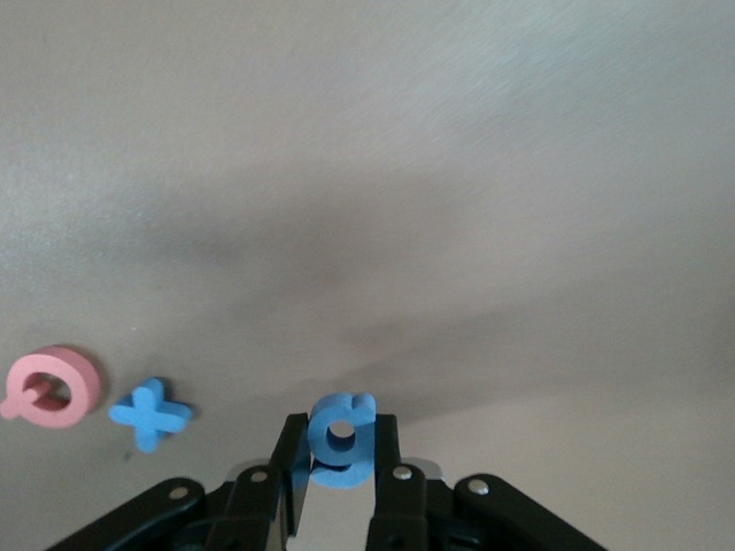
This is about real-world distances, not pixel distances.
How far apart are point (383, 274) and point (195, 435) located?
0.11m

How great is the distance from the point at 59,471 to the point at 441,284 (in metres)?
0.18

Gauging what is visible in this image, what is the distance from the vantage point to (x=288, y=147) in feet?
0.51

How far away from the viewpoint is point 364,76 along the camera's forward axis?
150 mm

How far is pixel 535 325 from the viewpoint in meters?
0.17

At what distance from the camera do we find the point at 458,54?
0.15 meters

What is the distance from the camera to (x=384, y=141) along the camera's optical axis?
0.511ft

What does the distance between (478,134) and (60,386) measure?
19.3 cm

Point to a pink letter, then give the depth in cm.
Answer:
[49, 389], 18.1 cm

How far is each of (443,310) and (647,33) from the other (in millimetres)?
116

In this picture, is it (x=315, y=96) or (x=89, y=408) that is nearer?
(x=315, y=96)

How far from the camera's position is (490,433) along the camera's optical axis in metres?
0.19

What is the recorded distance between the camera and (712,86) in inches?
5.94

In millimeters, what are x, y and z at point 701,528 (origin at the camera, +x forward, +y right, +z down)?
(202, 151, 115)

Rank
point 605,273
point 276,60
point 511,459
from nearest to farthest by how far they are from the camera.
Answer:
point 276,60 → point 605,273 → point 511,459

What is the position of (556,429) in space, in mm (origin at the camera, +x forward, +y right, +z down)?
(188, 79, 65)

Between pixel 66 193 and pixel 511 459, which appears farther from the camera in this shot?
pixel 511 459

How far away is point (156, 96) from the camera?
0.15 m
